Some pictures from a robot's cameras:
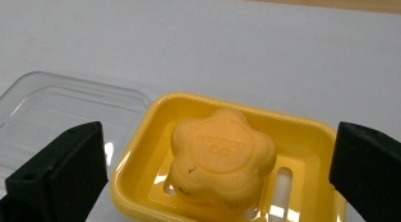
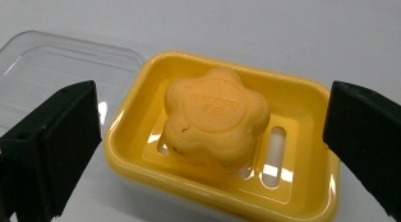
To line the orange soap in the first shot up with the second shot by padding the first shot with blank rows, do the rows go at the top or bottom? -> bottom
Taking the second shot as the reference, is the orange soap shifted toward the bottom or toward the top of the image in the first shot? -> toward the bottom
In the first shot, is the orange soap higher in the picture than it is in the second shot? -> no
